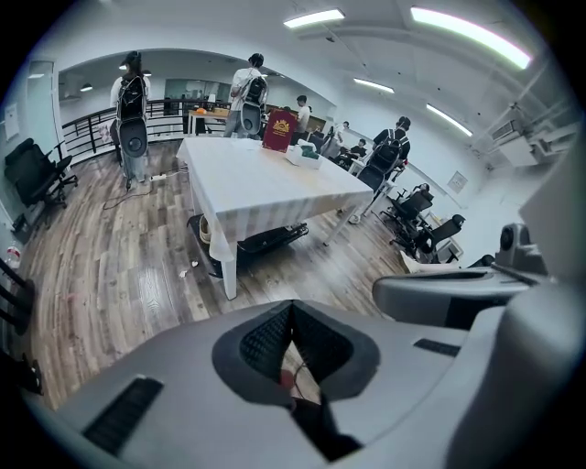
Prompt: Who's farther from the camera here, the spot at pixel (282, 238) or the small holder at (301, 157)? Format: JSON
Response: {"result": "spot at pixel (282, 238)"}

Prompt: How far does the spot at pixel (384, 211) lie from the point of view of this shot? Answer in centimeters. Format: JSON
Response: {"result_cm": 263.4}

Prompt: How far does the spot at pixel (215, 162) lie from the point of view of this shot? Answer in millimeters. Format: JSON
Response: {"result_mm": 431}

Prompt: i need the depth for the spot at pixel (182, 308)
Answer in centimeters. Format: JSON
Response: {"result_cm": 59.7}

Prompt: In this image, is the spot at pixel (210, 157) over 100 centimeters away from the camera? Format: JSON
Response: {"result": false}

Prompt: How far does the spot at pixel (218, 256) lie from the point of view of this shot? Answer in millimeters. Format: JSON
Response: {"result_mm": 332}

